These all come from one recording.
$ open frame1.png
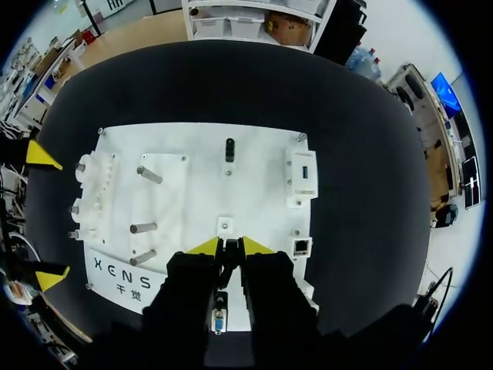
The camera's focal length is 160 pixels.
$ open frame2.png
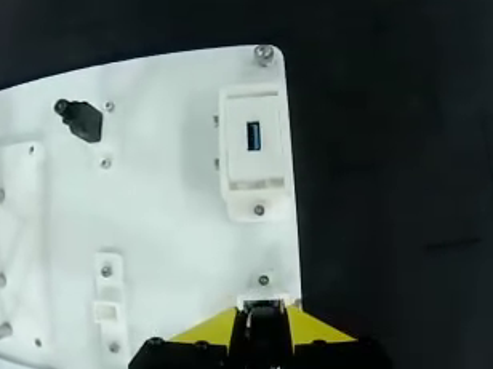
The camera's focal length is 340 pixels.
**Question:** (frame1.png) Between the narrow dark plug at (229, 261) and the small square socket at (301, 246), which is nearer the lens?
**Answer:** narrow dark plug

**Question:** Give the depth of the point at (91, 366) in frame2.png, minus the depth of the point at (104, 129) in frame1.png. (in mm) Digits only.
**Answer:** -26

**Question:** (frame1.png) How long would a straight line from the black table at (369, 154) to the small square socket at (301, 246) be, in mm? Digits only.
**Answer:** 182

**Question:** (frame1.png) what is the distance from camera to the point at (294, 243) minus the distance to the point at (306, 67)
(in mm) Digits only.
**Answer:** -80

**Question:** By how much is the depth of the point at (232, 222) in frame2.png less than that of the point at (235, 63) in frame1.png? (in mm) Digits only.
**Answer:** 62

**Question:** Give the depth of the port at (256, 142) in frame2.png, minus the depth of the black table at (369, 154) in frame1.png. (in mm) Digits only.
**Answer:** -53

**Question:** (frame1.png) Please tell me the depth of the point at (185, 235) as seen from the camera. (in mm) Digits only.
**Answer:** 152

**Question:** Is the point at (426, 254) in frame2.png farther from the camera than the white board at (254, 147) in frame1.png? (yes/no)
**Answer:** No

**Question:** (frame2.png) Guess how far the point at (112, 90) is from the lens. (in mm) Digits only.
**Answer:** 170

